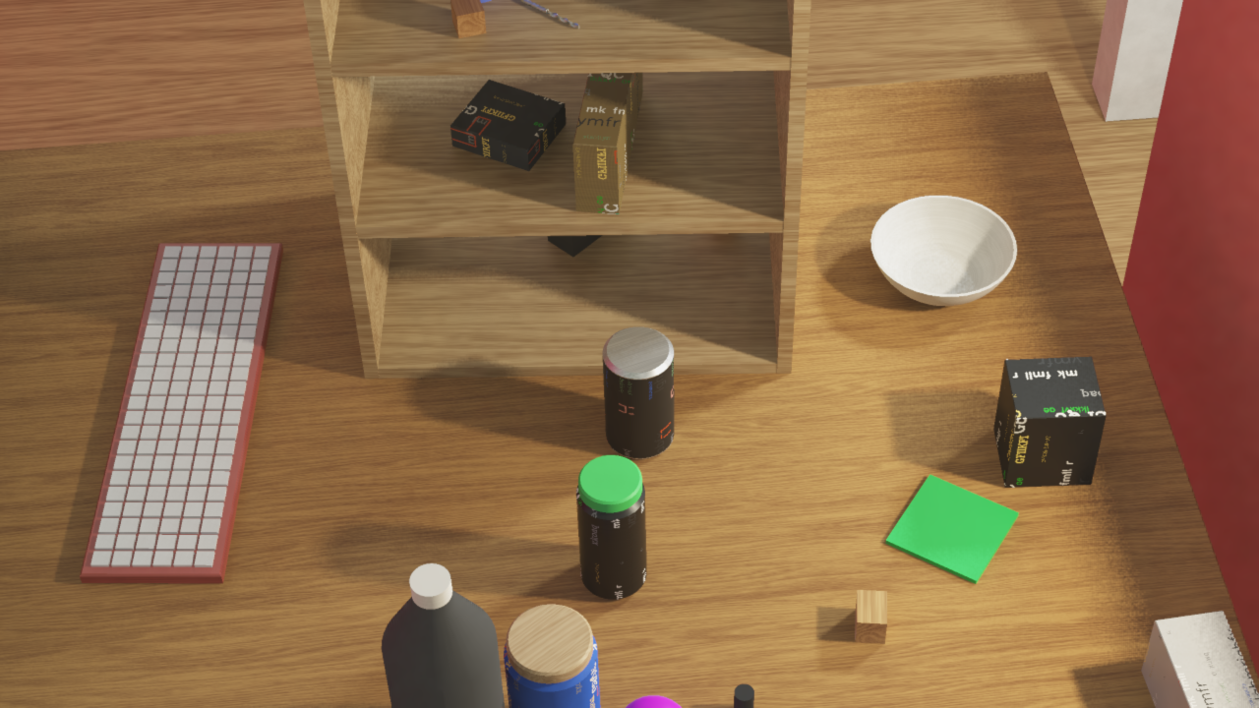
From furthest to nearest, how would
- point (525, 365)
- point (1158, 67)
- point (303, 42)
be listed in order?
1. point (303, 42)
2. point (1158, 67)
3. point (525, 365)

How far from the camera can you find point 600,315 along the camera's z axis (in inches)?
85.49

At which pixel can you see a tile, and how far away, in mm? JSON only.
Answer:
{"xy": [952, 528], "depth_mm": 1989}

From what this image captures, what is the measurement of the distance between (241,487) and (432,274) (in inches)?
12.40

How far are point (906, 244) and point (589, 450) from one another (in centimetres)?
41.9

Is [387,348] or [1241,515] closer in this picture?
[387,348]

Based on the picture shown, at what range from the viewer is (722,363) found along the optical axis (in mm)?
2123

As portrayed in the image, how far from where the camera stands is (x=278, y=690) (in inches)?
74.35

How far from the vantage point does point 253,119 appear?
3750mm

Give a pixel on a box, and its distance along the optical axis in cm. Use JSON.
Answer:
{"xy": [605, 140], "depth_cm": 193.5}

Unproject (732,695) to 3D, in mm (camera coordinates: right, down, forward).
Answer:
(90, 298, 1876)

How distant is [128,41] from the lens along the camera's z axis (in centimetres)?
390.3

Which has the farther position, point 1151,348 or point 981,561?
point 1151,348

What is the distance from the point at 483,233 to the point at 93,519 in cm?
45.1

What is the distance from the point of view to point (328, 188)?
7.638ft

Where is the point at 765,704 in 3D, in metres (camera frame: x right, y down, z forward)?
(0.118, 0.304, 1.869)

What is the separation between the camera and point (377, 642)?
1.921 metres

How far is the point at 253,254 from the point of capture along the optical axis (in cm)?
224.1

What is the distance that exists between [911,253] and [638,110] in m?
0.346
